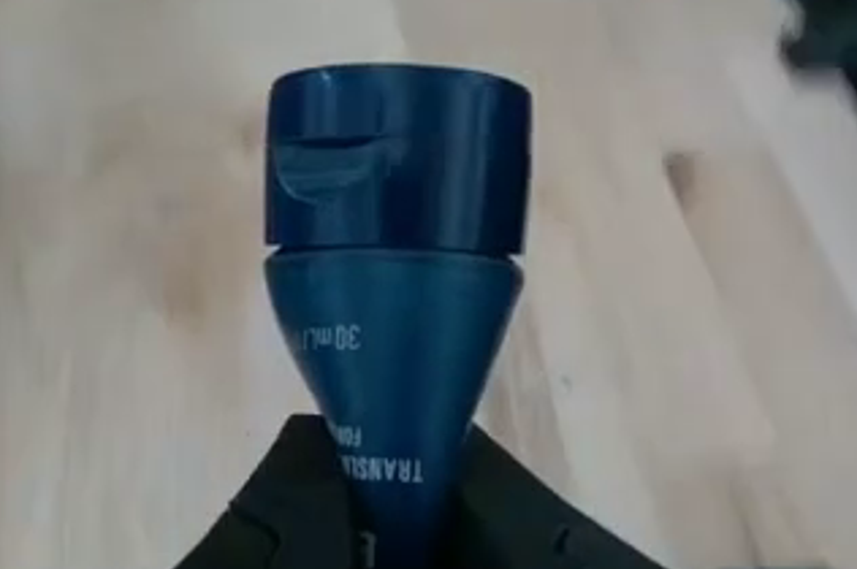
The real width of the rounded cap at <397, 136> is roughly 0.7 inches.
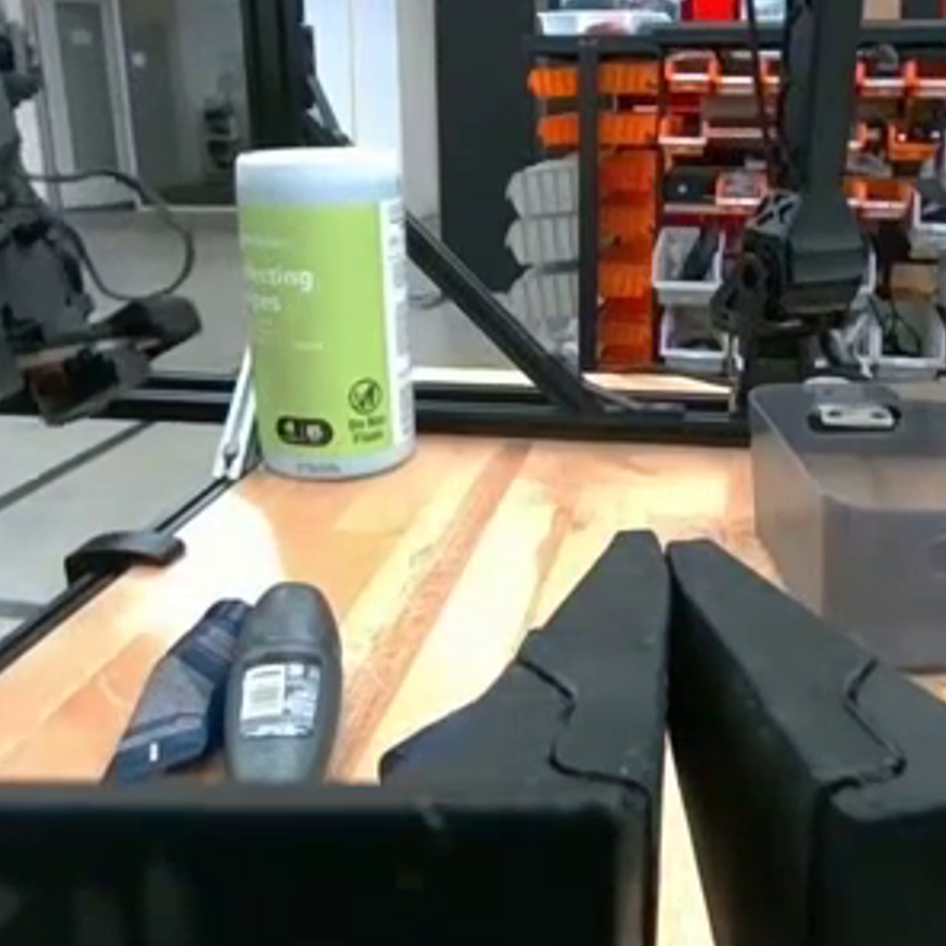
The real width of the big white-and-green cylinder is roughly 3.9 inches.
